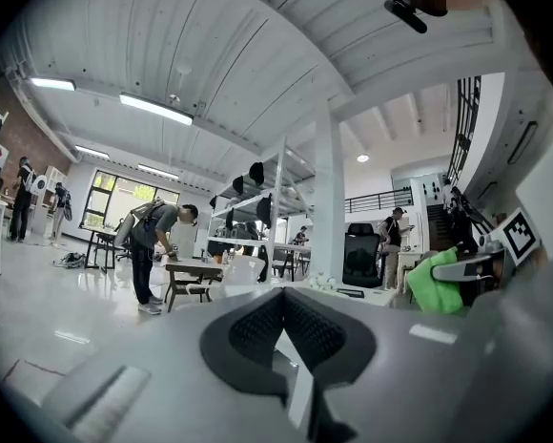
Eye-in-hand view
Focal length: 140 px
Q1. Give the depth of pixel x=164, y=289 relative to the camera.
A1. 81.9 in.

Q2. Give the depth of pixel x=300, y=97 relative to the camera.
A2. 62.4 in.

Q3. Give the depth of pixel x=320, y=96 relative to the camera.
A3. 59.8 in.

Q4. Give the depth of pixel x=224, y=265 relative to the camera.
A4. 74.2 in.

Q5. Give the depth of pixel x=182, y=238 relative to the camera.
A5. 179.9 in.

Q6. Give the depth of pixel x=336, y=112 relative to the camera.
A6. 58.3 in.

